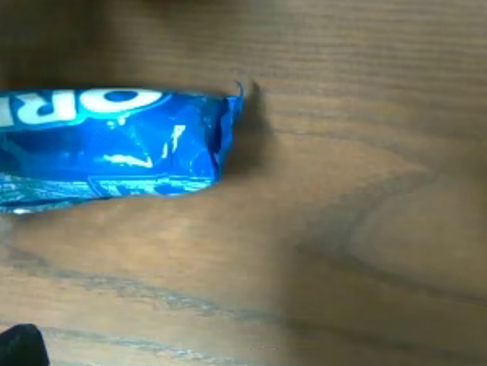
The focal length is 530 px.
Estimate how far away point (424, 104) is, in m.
0.231
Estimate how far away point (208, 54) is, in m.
0.246
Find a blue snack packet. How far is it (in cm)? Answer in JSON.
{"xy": [23, 150], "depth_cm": 18.3}
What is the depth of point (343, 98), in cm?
23.4
